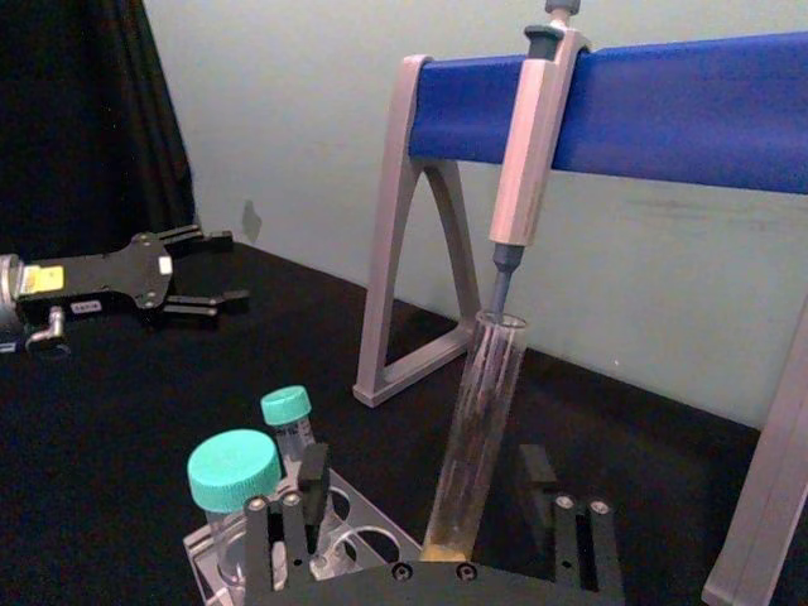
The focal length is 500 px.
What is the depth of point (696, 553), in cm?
28.3
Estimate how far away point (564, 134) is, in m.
0.286
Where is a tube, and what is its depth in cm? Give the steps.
Location: (498, 346)
Endpoints: (449, 433), (499, 446)
Size in the image = sqrt((499 - 449)^2 + (446 - 433)^2) = 52 px
Actual size ≈ 1.8 cm
Depth = focal length * actual size / size in the image = 500 * 1.8 / 52 = 17.3 cm
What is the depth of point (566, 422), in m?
0.394
